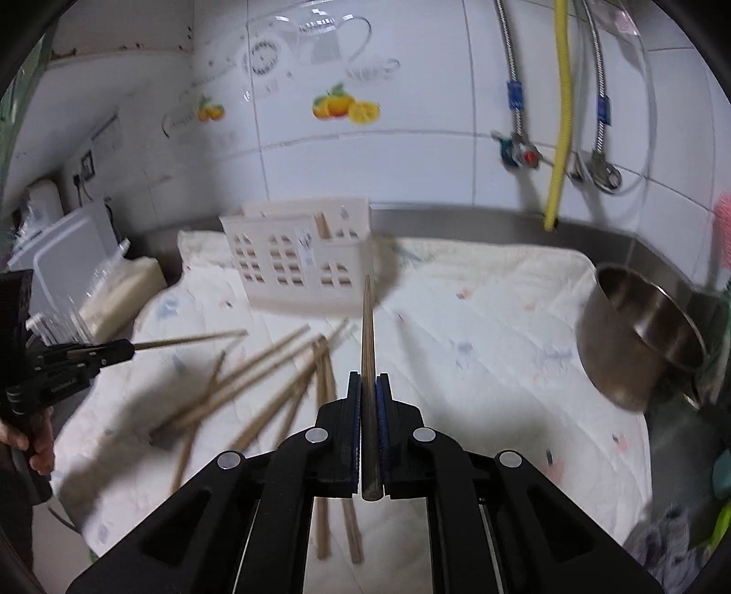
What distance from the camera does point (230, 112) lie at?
34.2cm

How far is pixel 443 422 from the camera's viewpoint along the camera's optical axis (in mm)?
227

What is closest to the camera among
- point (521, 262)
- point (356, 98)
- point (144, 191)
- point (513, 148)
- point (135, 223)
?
point (513, 148)

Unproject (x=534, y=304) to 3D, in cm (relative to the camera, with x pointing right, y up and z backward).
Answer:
(24.2, 0.8, -34.8)

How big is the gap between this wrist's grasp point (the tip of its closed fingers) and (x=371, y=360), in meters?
0.02

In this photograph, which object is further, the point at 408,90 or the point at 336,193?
the point at 336,193

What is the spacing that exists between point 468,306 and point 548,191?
0.22 m

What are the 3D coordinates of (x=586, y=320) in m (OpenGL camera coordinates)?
(0.256, -0.011, -0.251)

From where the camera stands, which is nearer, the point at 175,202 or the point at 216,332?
the point at 216,332

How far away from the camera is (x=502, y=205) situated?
362mm

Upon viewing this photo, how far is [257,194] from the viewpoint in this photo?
1.411 feet

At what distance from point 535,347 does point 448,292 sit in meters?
0.15

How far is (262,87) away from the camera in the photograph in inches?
12.33

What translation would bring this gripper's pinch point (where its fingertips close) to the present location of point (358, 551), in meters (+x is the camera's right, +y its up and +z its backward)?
(-0.005, -0.129, -0.012)

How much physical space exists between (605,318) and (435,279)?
0.25 metres

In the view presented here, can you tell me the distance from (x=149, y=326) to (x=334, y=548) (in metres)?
0.43

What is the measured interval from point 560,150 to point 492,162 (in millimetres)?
108

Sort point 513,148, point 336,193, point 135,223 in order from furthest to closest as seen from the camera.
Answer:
1. point 135,223
2. point 336,193
3. point 513,148

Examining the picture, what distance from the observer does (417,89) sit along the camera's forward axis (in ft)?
0.95

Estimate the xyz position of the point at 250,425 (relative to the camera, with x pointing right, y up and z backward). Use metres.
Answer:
(-0.109, -0.109, -0.237)

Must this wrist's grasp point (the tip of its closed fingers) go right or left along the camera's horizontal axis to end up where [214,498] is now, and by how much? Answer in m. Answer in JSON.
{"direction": "left", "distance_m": 0.033}

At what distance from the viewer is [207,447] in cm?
21.5

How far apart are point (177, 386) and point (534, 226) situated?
1.729 ft

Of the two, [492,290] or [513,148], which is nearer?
[513,148]

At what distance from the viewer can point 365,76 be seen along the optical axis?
28.9 cm

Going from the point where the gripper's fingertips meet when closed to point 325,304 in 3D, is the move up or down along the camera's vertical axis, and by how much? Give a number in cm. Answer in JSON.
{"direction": "up", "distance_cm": 4.5}

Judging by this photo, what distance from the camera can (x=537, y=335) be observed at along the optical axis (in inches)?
11.87
